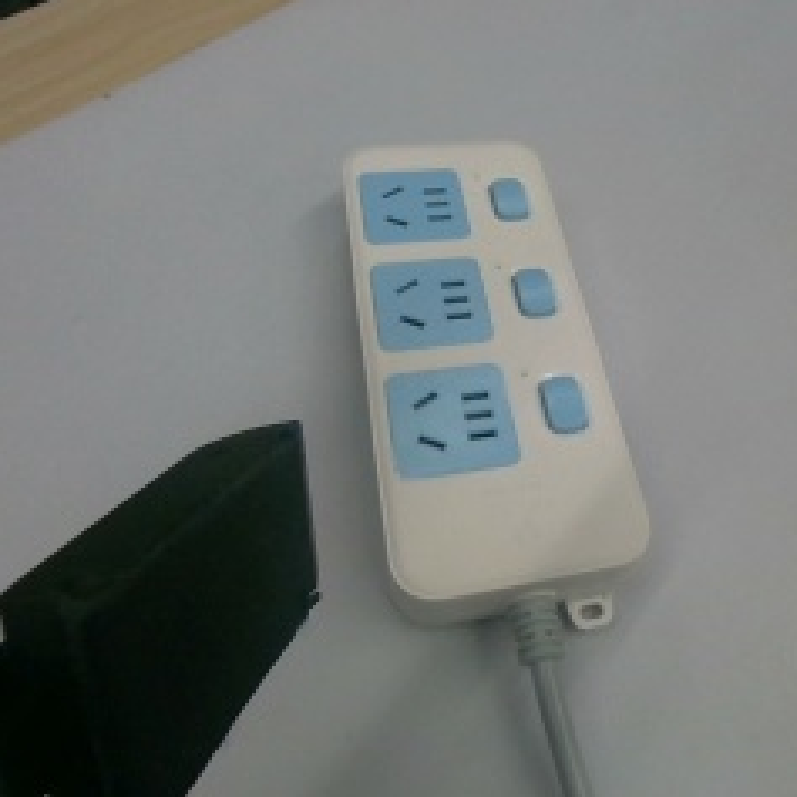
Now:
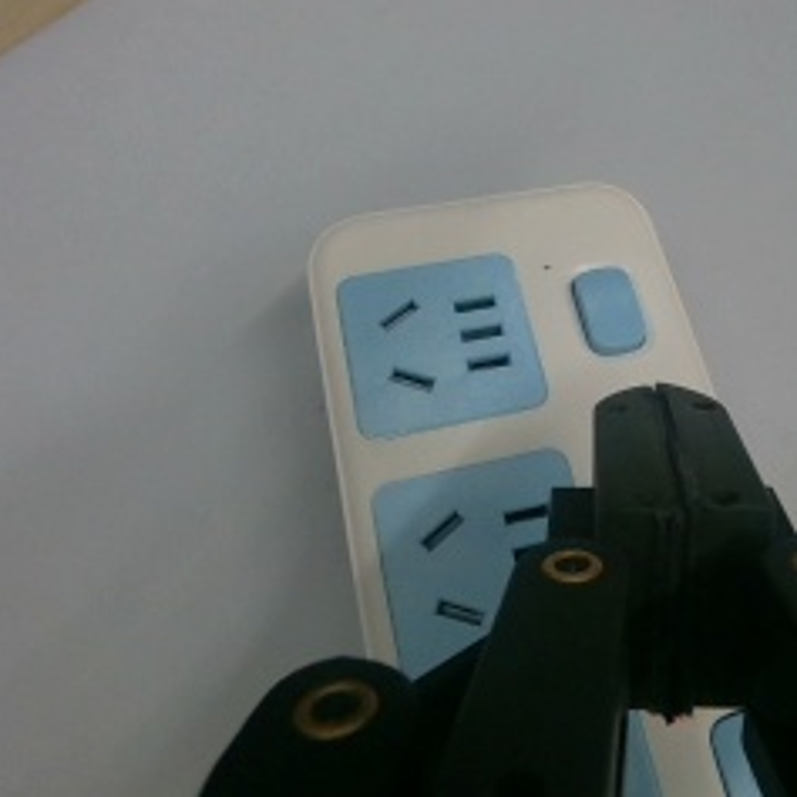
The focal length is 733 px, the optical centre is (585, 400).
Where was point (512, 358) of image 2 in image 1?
[452, 216]
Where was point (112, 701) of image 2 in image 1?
[212, 389]
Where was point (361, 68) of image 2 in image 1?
[377, 87]
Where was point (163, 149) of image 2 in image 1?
[253, 122]
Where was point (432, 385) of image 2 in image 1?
[406, 224]
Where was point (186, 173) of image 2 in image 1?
[267, 135]
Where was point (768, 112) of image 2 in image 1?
[632, 127]
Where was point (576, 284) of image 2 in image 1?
[492, 185]
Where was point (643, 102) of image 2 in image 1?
[553, 117]
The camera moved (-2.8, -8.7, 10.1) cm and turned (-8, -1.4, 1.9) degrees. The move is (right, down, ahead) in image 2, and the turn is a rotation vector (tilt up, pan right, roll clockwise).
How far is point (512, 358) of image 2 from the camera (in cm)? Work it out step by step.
Same point in image 1: (452, 216)
Lens distortion: small
Corrected for the turn = (452, 216) rotated by (8, 1.4, -1.9) degrees = (457, 108)
Disparity in y = 108 - 358 = -250 px
Pixels from centre = 108 - 400 = -292 px
Depth = (focal length * move down - pixels from centre * move ahead) / disparity = (733 * (-8.7) - (-292) * 10.1) / (-250) = (-6377.1 - (-2949.2)) / (-250) = -3427.9 / (-250) = 13.7 cm
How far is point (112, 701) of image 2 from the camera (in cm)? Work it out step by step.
Same point in image 1: (212, 389)
Lens distortion: small
Corrected for the turn = (212, 389) rotated by (8, 1.4, -1.9) degrees = (229, 299)
Disparity in y = 299 - 701 = -402 px
Pixels from centre = 299 - 400 = -101 px
Depth = (focal length * move down - pixels from centre * move ahead) / disparity = (733 * (-8.7) - (-101) * 10.1) / (-402) = (-6377.1 - (-1020.1)) / (-402) = -5357 / (-402) = 13.3 cm
